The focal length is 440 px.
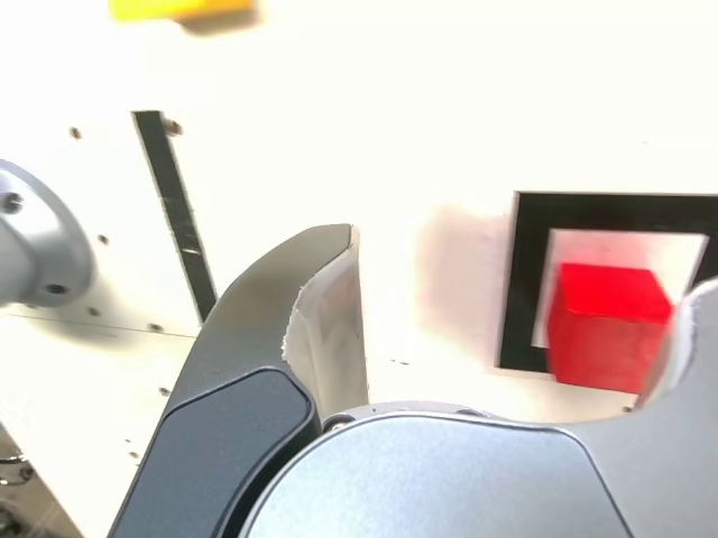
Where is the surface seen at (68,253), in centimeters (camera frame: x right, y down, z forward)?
(-17.9, -1.0, 27.1)

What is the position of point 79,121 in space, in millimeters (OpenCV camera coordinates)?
(-149, -80, 234)

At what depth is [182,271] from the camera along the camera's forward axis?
0.272m

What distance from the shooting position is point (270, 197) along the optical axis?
0.751 feet

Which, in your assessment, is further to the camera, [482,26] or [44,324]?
[44,324]

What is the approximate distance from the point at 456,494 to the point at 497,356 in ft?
0.680

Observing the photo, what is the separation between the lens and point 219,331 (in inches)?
3.31

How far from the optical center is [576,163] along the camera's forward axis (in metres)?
0.184

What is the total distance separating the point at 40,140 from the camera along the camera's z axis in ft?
0.811

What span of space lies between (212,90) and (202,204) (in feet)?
0.206

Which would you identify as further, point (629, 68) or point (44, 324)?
point (44, 324)

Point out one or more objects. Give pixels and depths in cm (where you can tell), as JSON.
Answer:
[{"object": "yellow cube", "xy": [181, 10]}, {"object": "red cube", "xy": [606, 325], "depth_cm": 17.3}]

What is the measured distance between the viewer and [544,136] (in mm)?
182

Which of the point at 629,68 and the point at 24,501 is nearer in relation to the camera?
the point at 629,68

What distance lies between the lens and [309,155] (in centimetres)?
21.2

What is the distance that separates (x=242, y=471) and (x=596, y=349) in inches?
6.55

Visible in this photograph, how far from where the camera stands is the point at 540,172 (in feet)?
0.620

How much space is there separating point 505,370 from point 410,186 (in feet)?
0.397
